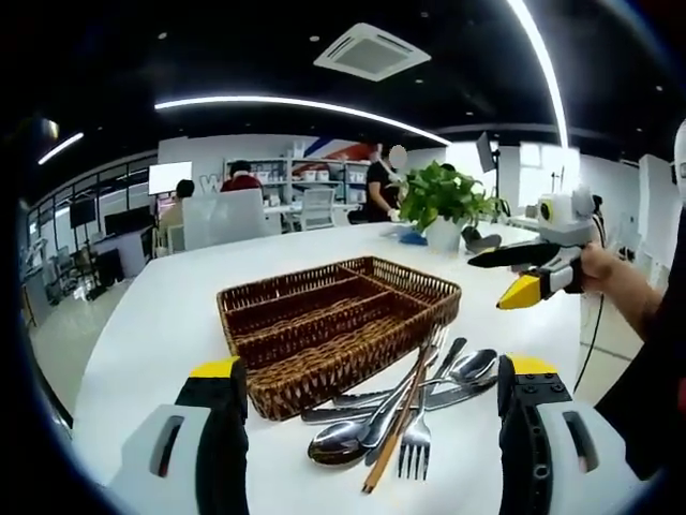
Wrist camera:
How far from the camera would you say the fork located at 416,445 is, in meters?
0.148 meters
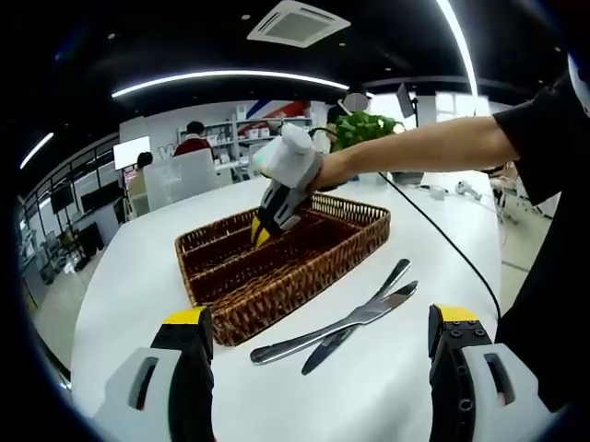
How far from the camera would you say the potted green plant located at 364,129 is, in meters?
0.635 meters
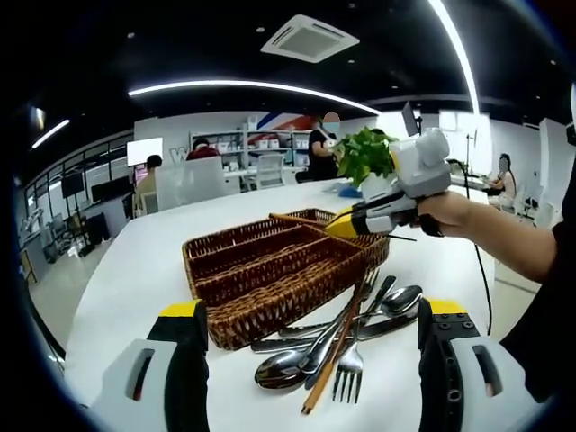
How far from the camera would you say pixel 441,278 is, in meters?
0.265 meters
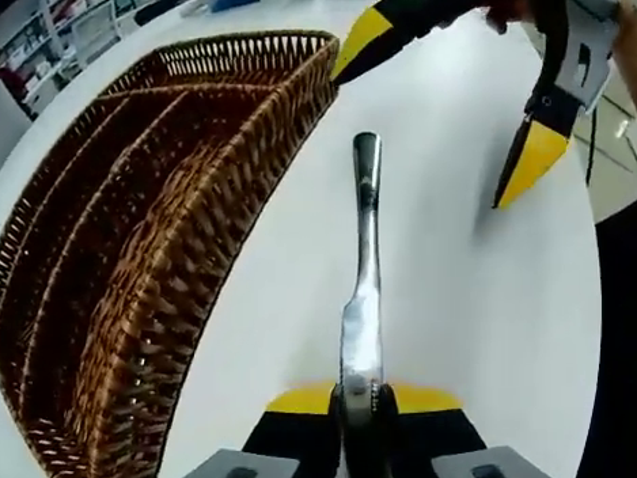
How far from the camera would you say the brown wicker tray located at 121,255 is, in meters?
0.160 meters
